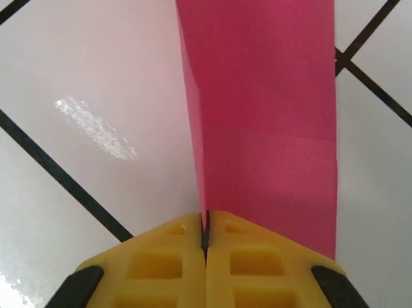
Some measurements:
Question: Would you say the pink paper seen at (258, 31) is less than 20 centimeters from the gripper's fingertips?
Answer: yes

